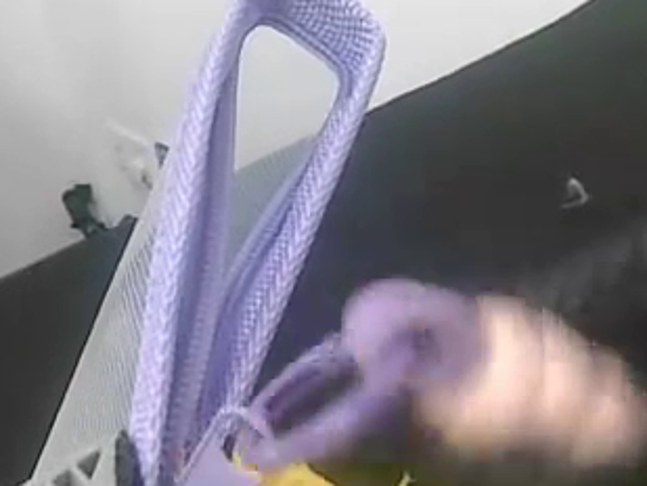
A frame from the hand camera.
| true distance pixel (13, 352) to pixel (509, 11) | 522 millimeters. |
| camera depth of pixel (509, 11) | 798 millimeters. |
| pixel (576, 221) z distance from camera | 458 millimeters. |
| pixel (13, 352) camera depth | 440 millimeters. |
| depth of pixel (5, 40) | 1506 millimeters. |
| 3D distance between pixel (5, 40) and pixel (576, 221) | 1262 millimeters. |
